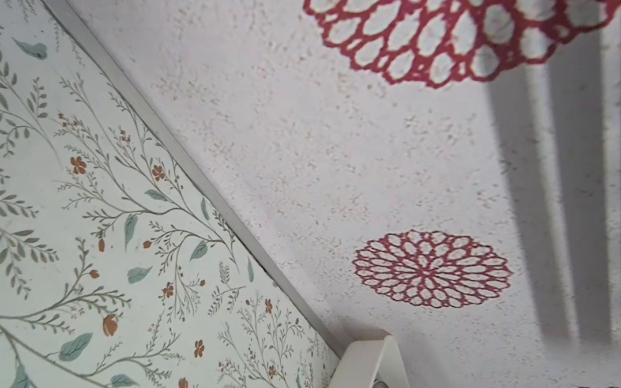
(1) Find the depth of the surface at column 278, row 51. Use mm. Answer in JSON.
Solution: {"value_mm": 349}
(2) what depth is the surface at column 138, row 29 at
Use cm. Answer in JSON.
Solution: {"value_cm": 33.6}
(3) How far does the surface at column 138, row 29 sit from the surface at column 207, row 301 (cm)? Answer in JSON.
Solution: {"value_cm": 26.9}
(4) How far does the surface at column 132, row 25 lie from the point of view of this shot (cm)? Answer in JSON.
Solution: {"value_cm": 33.4}
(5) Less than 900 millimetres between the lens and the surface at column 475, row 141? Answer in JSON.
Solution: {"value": true}
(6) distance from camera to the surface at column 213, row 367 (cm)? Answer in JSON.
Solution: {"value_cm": 39.5}
